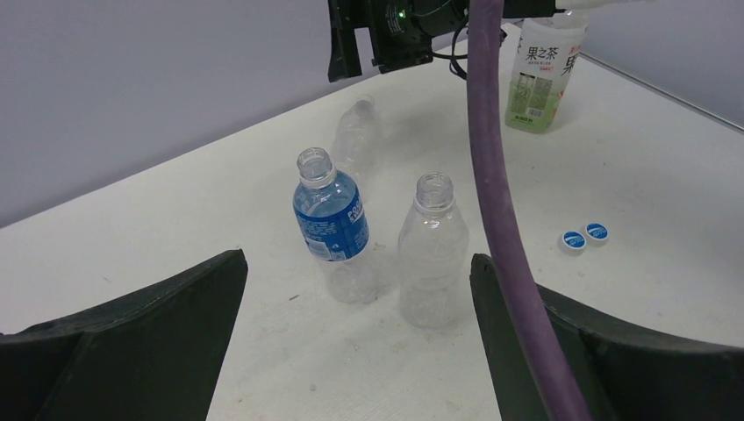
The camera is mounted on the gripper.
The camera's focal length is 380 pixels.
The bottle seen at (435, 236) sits 0.165 m from the gripper's fingertips.
